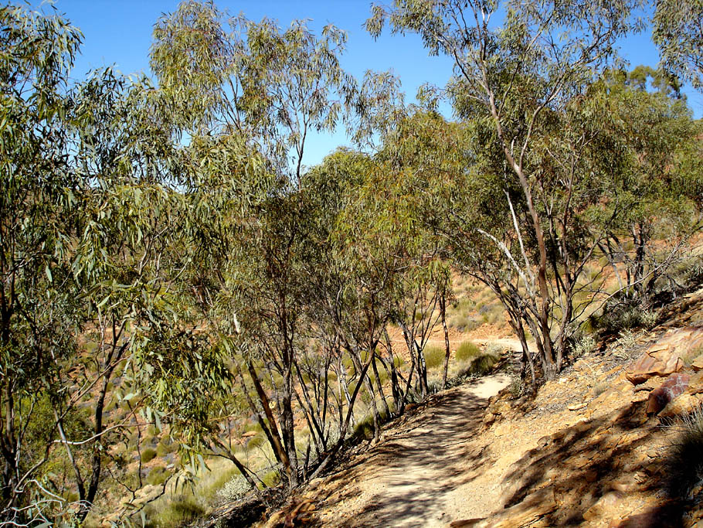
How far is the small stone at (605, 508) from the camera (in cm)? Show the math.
Edges: (585, 519), (619, 494)
Physical size ≈ 31.0 cm
Apparent size = √((619 − 585)² + (519 − 494)²) = 42 px
Focal length ≈ 470 px
Depth = focal length × physical size / apparent size = 470 × 31.0 / 42 = 346.9 cm
